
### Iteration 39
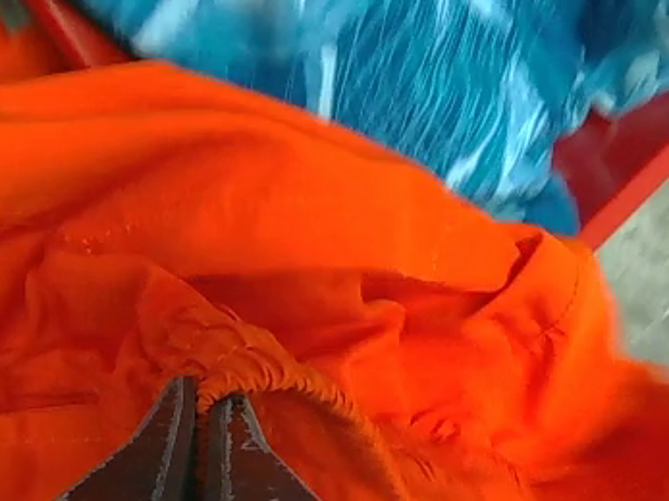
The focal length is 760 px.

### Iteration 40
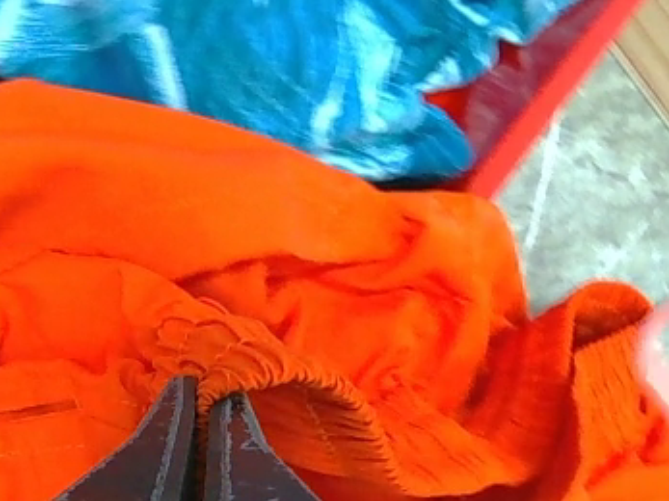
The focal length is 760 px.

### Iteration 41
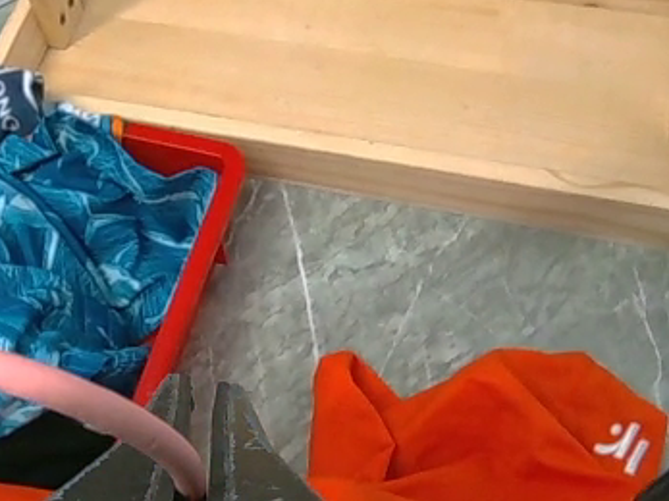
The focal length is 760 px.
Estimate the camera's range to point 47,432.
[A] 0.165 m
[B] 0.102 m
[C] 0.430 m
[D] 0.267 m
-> C
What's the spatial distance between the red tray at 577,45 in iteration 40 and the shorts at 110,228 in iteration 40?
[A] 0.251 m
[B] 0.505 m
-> A
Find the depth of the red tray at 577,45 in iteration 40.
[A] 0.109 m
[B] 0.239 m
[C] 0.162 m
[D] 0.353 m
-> D
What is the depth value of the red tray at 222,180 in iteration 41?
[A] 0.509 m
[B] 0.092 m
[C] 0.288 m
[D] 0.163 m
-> A
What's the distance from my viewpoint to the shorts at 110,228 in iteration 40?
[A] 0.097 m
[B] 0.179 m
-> B
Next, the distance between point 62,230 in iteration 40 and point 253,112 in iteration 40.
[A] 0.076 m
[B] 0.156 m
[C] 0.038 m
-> A
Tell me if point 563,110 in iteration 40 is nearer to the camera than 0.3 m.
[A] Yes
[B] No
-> B
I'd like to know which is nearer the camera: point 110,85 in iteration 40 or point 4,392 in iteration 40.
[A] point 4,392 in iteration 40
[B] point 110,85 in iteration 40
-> A
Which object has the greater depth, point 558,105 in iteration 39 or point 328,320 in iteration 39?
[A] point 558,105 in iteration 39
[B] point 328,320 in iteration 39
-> A
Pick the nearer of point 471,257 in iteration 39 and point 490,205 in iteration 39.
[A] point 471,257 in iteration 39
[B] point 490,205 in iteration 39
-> A
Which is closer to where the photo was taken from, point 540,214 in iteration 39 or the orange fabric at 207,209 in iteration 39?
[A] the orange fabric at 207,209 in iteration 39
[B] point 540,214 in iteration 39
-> A
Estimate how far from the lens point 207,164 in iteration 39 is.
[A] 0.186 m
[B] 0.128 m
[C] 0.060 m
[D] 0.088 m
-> A
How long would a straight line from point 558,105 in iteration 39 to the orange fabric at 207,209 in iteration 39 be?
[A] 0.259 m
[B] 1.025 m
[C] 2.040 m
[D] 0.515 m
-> A
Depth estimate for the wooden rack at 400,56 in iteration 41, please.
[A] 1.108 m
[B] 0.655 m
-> B
